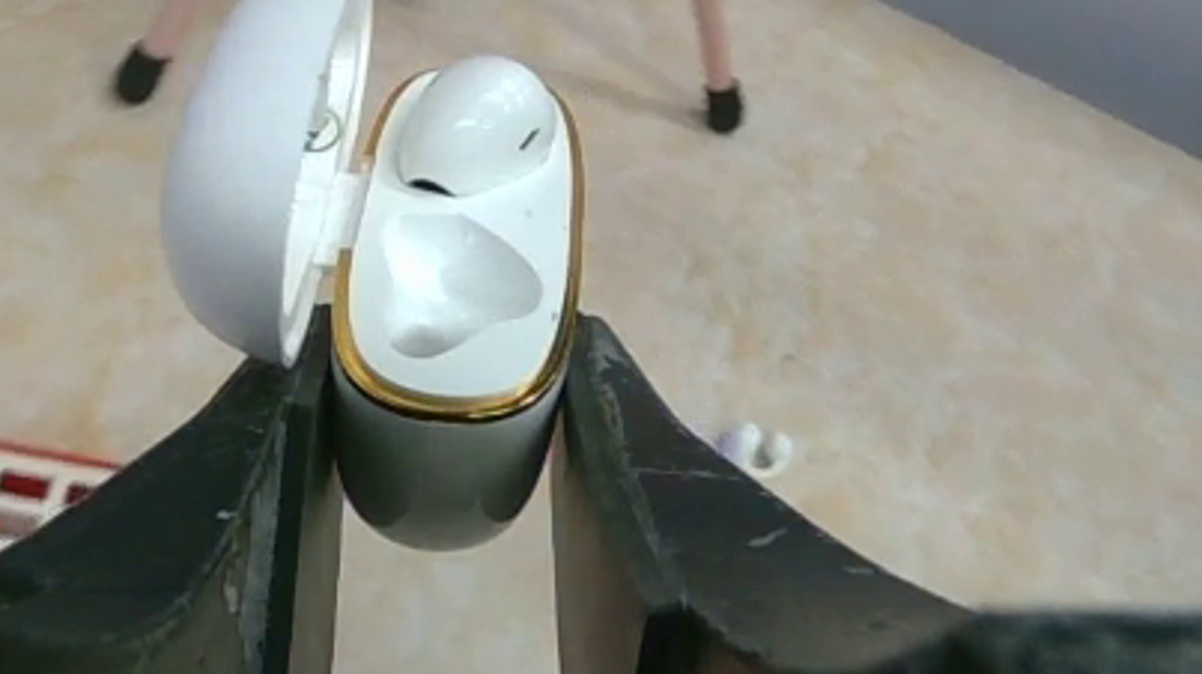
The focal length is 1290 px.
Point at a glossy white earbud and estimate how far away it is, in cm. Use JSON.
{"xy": [487, 114], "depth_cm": 13.2}
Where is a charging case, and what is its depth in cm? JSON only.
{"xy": [293, 219], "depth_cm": 11.3}
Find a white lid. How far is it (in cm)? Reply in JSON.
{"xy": [266, 138], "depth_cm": 11.0}
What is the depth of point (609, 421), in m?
0.112
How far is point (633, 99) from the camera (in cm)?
66.9
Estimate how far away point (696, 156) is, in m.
0.647
